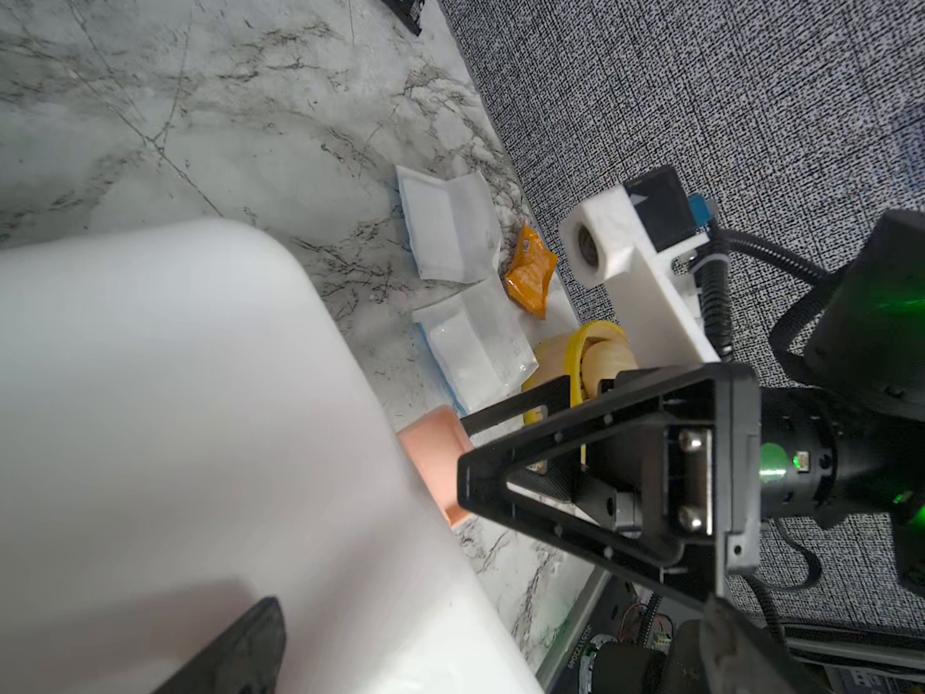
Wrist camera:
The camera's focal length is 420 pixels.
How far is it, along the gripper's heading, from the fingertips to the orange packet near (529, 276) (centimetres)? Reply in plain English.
Depth-wise, along the approach, the orange packet near (529, 276) lies in front of the fingers by 37.3 centimetres.
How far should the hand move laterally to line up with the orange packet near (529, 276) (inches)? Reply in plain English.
In the left-right direction, the orange packet near (529, 276) is displaced from the claw by 2.0 inches to the right.
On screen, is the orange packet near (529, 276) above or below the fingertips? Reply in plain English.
The orange packet near (529, 276) appears above the fingertips in the photo.
